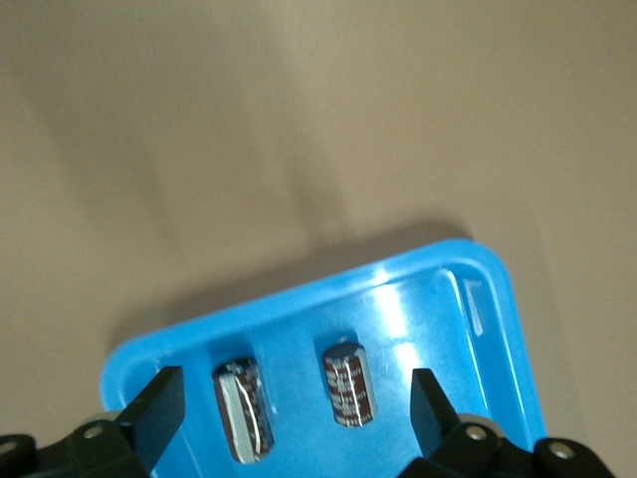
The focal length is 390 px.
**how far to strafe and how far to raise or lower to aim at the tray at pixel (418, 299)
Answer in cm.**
7.7 to the right, 1.5 up

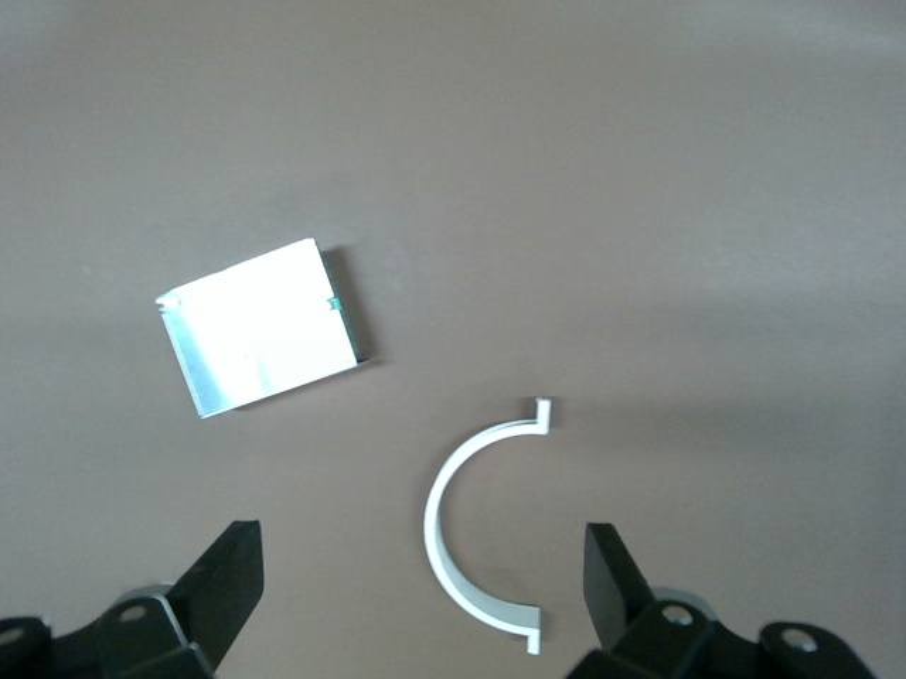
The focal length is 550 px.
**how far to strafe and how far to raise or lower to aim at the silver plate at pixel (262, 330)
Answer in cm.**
13.4 to the left, 5.2 up

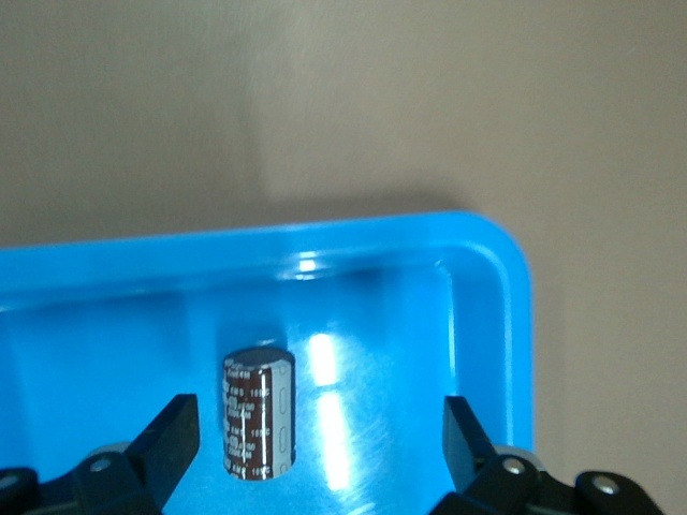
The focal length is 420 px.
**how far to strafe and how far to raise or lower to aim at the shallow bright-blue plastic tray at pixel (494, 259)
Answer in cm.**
7.2 to the right, 6.2 up

